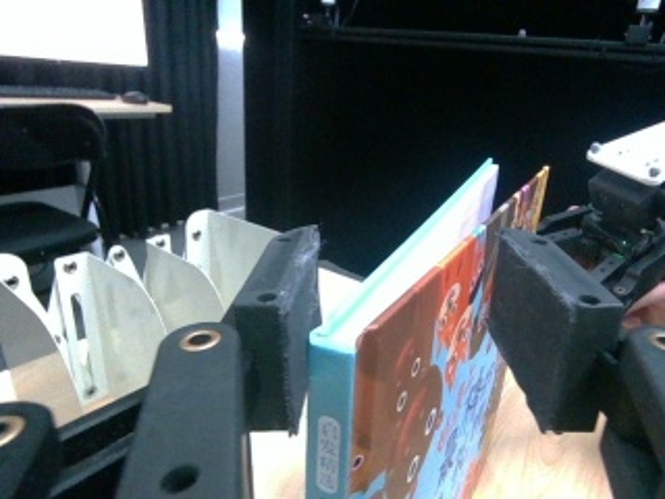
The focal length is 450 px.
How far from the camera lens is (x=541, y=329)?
78 millimetres

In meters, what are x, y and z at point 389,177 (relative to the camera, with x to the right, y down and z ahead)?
(0.170, -0.210, 1.315)

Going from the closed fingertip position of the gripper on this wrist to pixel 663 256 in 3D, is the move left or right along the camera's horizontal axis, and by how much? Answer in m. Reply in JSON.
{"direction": "right", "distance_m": 0.203}

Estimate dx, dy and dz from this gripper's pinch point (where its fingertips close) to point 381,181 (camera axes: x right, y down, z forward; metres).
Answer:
(0.129, -0.208, 1.224)

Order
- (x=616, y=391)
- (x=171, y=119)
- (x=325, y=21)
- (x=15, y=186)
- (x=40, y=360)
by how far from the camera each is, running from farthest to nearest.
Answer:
(x=171, y=119) → (x=15, y=186) → (x=325, y=21) → (x=40, y=360) → (x=616, y=391)

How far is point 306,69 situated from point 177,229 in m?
1.262

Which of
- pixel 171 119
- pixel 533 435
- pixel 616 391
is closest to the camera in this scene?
pixel 616 391

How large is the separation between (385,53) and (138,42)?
109.0 cm

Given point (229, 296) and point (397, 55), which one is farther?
point (397, 55)

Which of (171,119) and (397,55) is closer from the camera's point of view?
(397,55)

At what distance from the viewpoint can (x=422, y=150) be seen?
4.045 feet

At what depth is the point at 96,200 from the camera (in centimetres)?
137.9

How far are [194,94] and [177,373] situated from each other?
2355 millimetres

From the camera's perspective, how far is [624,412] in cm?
6.1

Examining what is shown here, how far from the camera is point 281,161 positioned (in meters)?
1.494

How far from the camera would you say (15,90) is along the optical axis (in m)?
1.477

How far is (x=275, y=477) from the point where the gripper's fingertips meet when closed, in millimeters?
309

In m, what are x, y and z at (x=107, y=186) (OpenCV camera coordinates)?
(-0.960, -0.272, 2.000)

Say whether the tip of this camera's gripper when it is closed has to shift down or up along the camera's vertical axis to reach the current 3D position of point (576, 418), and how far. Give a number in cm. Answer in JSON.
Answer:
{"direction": "down", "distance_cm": 2.2}

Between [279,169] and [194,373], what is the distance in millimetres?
1483

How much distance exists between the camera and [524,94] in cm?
105.1

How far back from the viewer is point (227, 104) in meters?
2.338

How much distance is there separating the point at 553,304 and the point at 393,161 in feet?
4.135

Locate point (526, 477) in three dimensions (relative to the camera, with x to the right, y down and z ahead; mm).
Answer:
(166, 195, 372)

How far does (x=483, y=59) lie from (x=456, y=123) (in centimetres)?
16.6

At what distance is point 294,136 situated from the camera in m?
1.427

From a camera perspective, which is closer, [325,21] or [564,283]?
[564,283]
